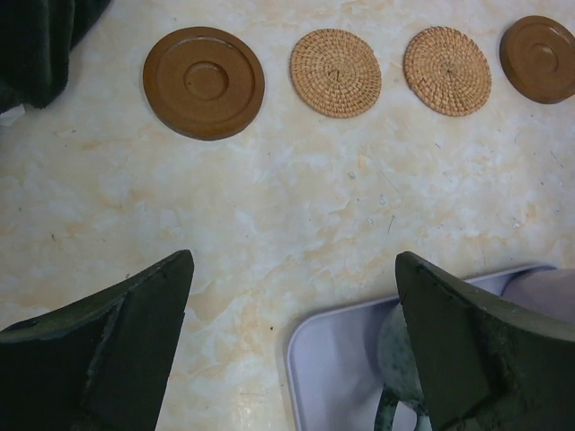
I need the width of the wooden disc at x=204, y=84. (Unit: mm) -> About 108 mm
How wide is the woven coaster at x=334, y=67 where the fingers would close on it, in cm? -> About 9.6 cm
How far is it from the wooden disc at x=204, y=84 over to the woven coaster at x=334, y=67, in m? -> About 0.132 m
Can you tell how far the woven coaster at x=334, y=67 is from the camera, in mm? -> About 355 mm
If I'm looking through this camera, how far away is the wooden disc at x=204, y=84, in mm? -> About 325 mm
